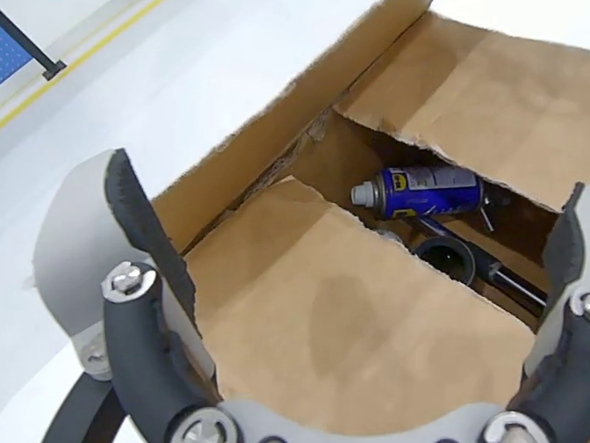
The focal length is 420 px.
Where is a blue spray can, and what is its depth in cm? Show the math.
Position in the image: (425, 191)
Edges: (350, 196), (483, 190)
Size in the image = sqrt((483 - 350)**2 + (196 - 190)**2) = 133 px
True size ~ 11.6 cm
Depth = focal length * true size / size in the image = 420 * 11.6 / 133 = 36.6 cm
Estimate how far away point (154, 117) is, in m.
1.881
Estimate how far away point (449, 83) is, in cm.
30.9
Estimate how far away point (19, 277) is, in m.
1.511
